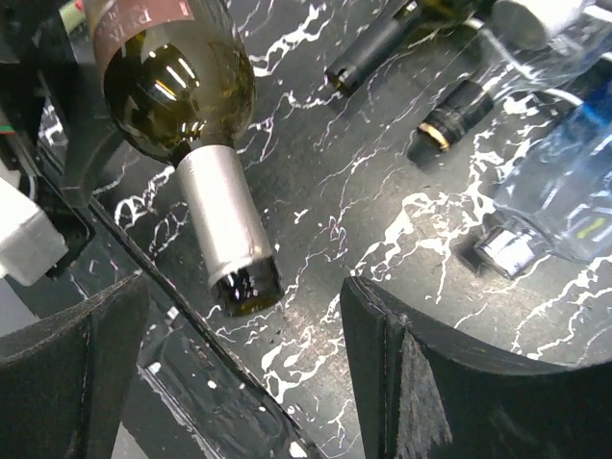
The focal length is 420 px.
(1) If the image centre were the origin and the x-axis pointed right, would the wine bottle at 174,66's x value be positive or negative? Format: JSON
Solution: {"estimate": "negative"}
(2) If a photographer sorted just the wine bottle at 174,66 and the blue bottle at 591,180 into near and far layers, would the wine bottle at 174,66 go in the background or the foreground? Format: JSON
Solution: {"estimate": "the foreground"}
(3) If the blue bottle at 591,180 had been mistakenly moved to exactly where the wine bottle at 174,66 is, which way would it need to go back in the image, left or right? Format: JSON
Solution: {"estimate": "right"}
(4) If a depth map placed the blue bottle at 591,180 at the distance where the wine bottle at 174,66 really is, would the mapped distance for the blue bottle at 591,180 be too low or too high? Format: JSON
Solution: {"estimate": "too low"}
